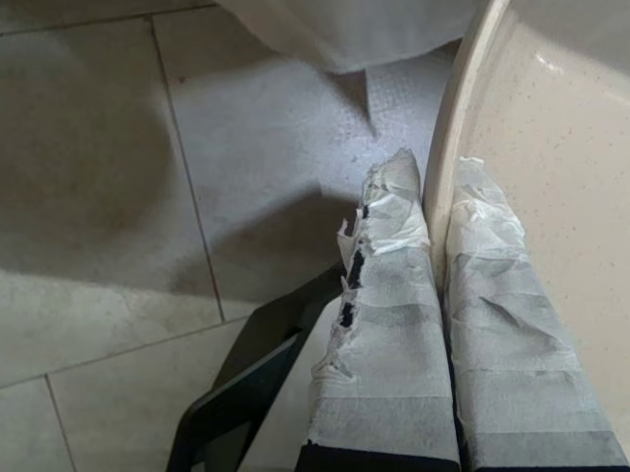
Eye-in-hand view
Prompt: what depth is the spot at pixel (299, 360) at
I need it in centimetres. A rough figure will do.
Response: 48 centimetres

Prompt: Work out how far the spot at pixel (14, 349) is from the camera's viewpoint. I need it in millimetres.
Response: 644 millimetres

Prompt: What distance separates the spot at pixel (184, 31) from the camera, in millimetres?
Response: 638 millimetres

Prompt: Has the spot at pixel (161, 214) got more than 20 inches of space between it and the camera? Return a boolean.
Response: True

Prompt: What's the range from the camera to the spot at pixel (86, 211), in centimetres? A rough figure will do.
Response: 64 centimetres

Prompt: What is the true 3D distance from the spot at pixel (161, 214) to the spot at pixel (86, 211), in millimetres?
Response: 71 millimetres

